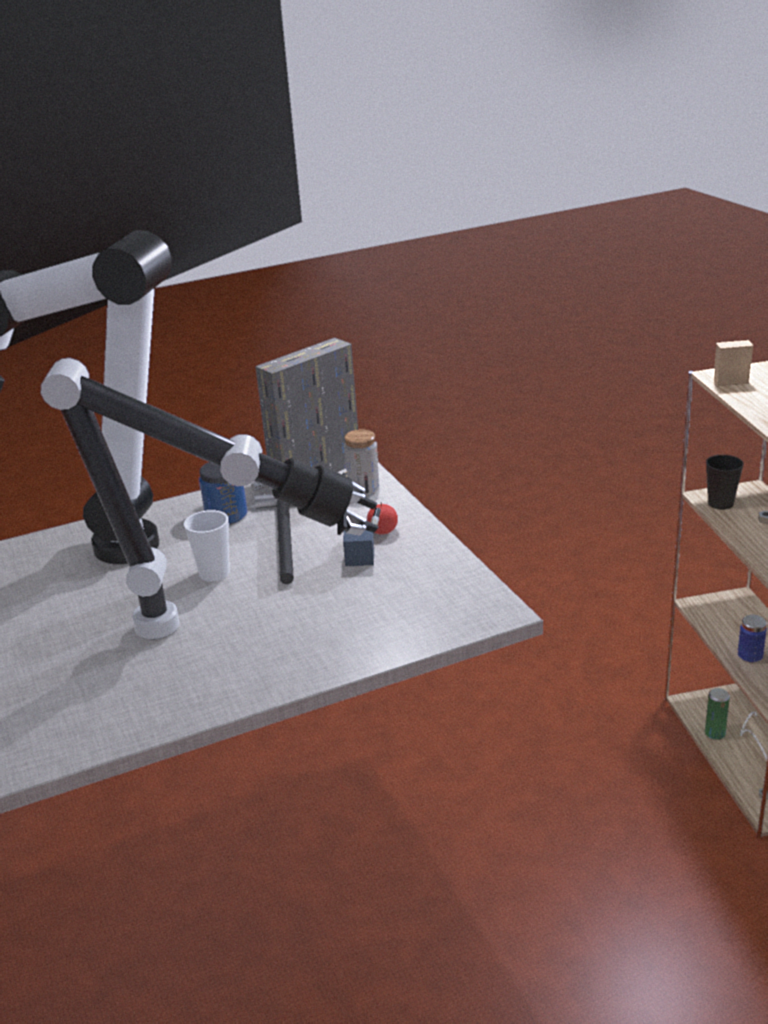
The direct distance between the point at (539, 989) and the hammer seen at (282, 534) works out to 108 cm.
The direct distance between the jar seen at (362, 460) and the point at (470, 599) works out to 44 cm.
The direct distance between the point at (133, 489) and the cup seen at (209, 543) works out to 20 cm.
The direct distance between the point at (514, 379) and the point at (363, 474) works out to 294 cm.
The direct distance between the point at (108, 492) and the point at (517, 905) works out to 137 cm.
Judging by eye, the cup seen at (209, 543) is 199 cm from the camera.
From the viewpoint of this photo, the point at (539, 989) is 232 cm away.
Between the point at (514, 379) and the point at (363, 474), the more distant from the lens is the point at (514, 379).
